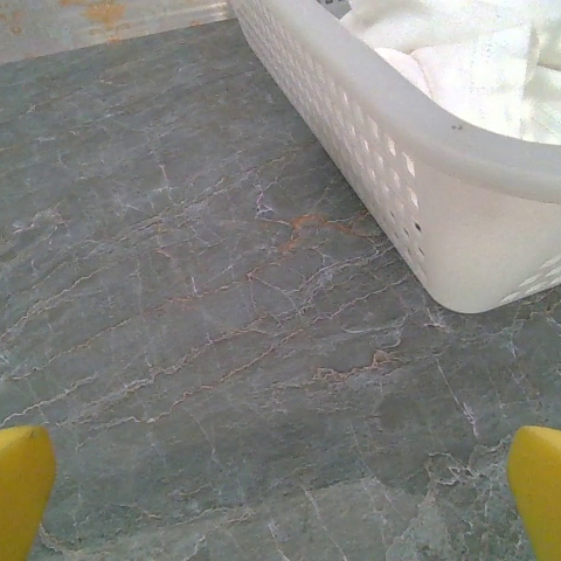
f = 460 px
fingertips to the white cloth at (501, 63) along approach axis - 132 mm
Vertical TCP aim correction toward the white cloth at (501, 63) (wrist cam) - Up
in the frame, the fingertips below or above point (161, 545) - Above
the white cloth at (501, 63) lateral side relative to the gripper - Right
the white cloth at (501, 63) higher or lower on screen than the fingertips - Higher
